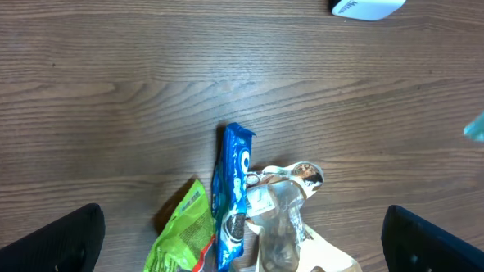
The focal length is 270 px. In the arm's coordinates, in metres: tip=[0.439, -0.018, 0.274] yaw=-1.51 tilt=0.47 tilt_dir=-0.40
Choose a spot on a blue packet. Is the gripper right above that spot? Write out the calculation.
Blue packet: at (228, 186)
Spot straight below the gripper: (195, 141)
Gap right in the image ≈ 0.039 m
Gap up in the image ≈ -0.052 m
Image right, in the arm's axes = (cos(yaw), sin(yaw)) = (cos(-1.51), sin(-1.51)) = (0.061, -0.998)
Image up, in the arm's axes = (-sin(yaw), cos(yaw)) = (0.998, 0.061)
Move = gap right × image right + gap up × image up = 0.039 × (0.061, -0.998) + (-0.052) × (0.998, 0.061) = (-0.050, -0.042) m
New position = tip + move = (0.439, -0.018) + (-0.050, -0.042) = (0.389, -0.060) m
Distance to move = √((-0.050)² + (-0.042)²) = 0.065 m
Lined up (within 0.02 m)? 0.065 ≥ 0.02, so no
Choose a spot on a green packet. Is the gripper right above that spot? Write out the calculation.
Green packet: at (182, 252)
Spot straight below the gripper: (195, 141)
Gap right in the image ≈ -0.019 m
Gap up in the image ≈ -0.120 m
Image right, in the arm's axes = (cos(yaw), sin(yaw)) = (cos(-1.51), sin(-1.51)) = (0.061, -0.998)
Image up, in the arm's axes = (-sin(yaw), cos(yaw)) = (0.998, 0.061)
Move = gap right × image right + gap up × image up = -0.019 × (0.061, -0.998) + (-0.120) × (0.998, 0.061) = (-0.121, 0.012) m
New position = tip + move = (0.439, -0.018) + (-0.121, 0.012) = (0.318, -0.006) m
Distance to move = √((-0.121)² + 0.012²) = 0.122 m
Lined up (within 0.02 m)? 0.122 ≥ 0.02, so no
